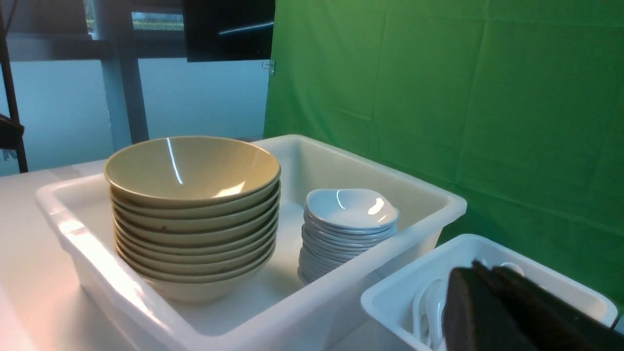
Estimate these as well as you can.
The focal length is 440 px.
Could you estimate how far the surface at column 537, row 151 is from the camera?
646 millimetres

From the viewpoint of this shot, is the surface at column 323, row 228 under 1000 millimetres away?
Yes

the depth at the surface at column 330, row 16?
869 millimetres

What is the distance between the camera and the surface at column 353, row 220?
604 millimetres

In this picture, how far from the camera is the surface at column 113, row 322?
570 millimetres

What's the camera's distance to the surface at column 276, row 175?
583 millimetres

Please report the distance between the lens and the surface at column 435, row 255.
624 millimetres

Between the surface at column 276, row 175 and the surface at column 537, row 151, how far is it?
381 millimetres

